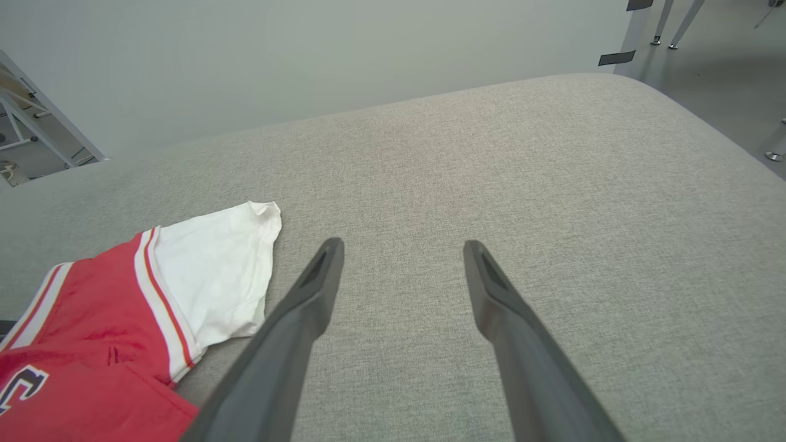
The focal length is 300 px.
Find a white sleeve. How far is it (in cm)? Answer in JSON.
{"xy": [214, 247], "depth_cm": 25.4}
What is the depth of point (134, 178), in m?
0.370
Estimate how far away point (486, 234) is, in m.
0.228
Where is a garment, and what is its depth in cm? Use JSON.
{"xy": [113, 333], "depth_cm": 20.8}
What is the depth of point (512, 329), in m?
0.073
